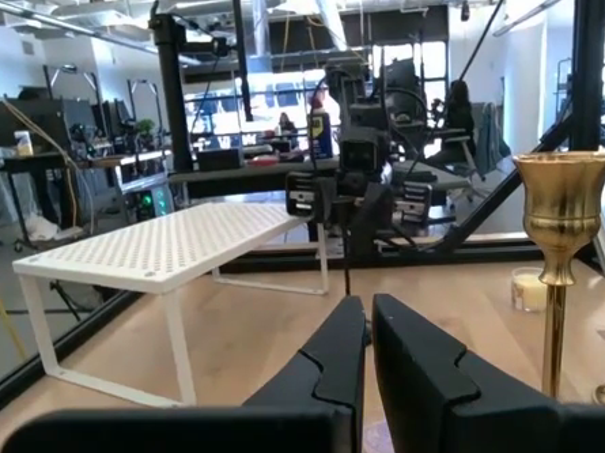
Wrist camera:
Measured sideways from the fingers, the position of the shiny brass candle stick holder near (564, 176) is 65 millimetres to the right.
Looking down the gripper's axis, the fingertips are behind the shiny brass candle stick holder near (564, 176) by 37 millimetres.
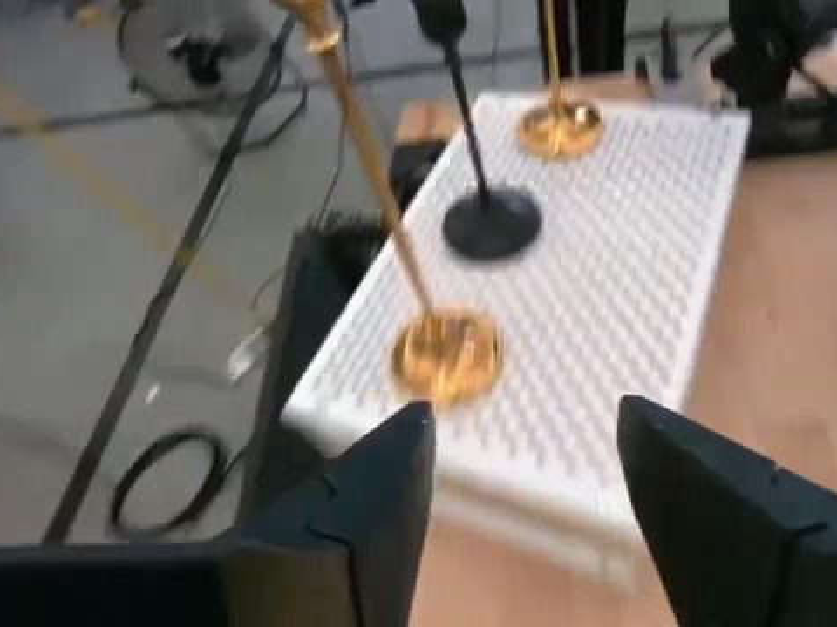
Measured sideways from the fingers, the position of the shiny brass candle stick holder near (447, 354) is 23 millimetres to the left.
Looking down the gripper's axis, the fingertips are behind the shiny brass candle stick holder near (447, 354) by 196 millimetres.
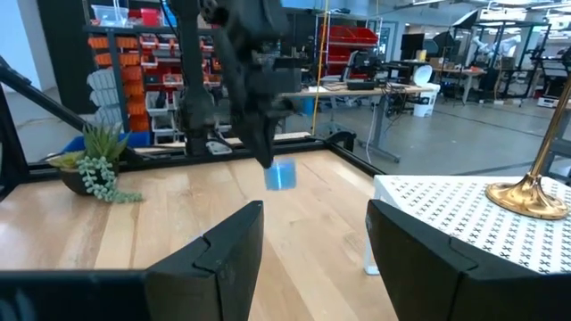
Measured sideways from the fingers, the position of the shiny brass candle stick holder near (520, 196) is 219 millimetres to the right.
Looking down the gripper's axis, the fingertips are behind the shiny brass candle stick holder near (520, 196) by 155 millimetres.
